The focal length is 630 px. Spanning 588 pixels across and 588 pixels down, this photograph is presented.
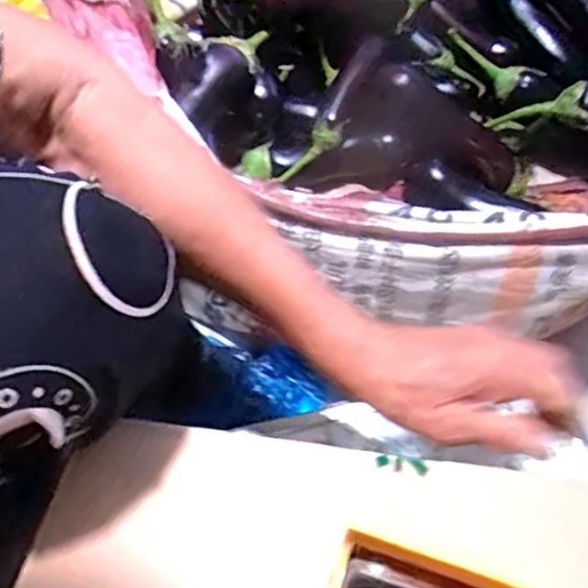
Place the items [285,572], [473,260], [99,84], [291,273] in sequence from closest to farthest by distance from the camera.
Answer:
[285,572]
[99,84]
[291,273]
[473,260]

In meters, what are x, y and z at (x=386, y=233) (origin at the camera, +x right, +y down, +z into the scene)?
(0.065, -0.043, 0.435)

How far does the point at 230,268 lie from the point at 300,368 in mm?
271

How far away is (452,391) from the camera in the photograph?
339 mm

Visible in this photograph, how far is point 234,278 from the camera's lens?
1.137ft

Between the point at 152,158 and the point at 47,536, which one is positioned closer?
the point at 47,536

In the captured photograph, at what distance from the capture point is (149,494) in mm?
288

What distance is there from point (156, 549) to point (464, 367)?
0.18 m

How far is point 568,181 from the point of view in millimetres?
708

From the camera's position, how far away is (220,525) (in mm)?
278

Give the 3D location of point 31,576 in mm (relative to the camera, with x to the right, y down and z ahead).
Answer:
(-105, 112, 261)

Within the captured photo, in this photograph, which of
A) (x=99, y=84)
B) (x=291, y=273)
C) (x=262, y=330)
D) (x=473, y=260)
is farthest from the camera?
(x=262, y=330)

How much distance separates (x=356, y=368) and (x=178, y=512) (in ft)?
0.39

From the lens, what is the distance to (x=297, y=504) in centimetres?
28.1

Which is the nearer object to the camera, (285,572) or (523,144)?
(285,572)

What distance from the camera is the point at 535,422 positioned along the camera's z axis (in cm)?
34.5

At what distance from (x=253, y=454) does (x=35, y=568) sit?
99 millimetres

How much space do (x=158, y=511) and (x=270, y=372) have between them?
32.7 cm

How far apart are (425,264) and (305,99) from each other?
38.4 cm

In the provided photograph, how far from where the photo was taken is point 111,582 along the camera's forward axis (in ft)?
0.86

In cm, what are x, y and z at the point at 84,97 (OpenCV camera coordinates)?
(-10.3, -9.7, 30.7)

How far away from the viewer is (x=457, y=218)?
0.43 m

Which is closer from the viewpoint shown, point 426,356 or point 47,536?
point 47,536
